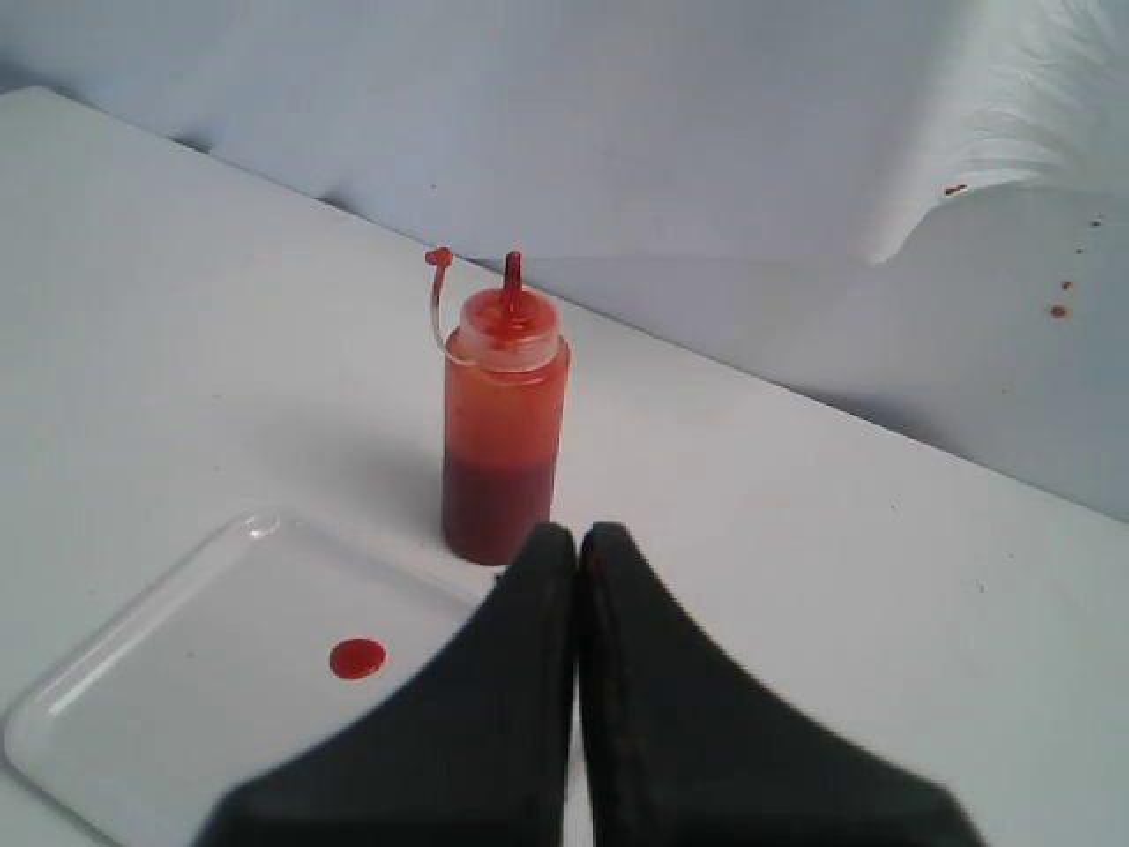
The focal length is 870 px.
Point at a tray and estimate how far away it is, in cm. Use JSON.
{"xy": [157, 697], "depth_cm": 45.1}
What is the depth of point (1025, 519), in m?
0.63
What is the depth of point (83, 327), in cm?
69.1
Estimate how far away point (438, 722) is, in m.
0.07
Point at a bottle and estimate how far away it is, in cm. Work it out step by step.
Position in the image: (503, 434)
Opposite edges: (446, 408), (564, 410)
Size in the image = √((564 - 446)² + (410 - 408)²) = 118 px
True size ≈ 6.6 cm
Distance = focal length × true size / size in the image = 870 × 6.6 / 118 = 48.7 cm
